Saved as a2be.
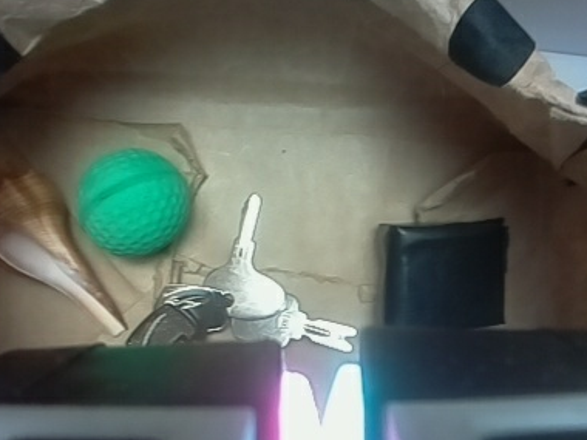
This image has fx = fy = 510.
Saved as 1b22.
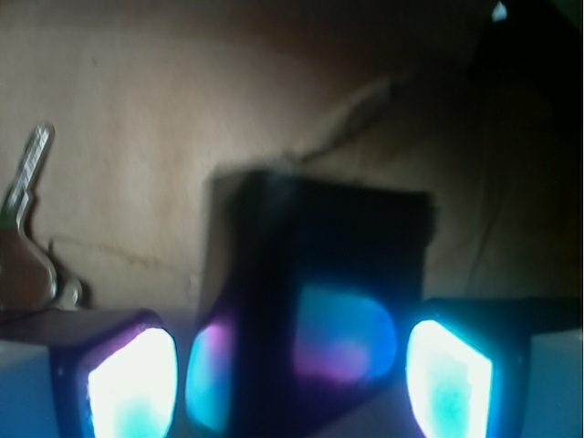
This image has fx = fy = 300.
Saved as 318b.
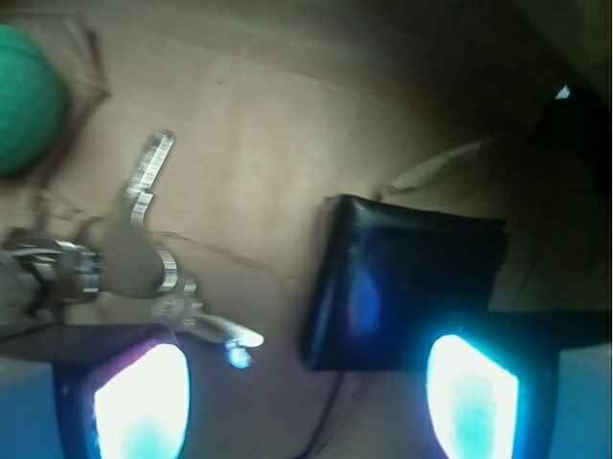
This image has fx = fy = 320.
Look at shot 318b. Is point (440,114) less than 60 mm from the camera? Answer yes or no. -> no
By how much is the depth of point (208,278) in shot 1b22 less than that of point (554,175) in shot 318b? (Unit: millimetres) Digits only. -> 28
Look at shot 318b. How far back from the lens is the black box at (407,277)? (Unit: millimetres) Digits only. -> 92
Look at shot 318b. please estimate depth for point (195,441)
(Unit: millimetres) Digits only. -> 94
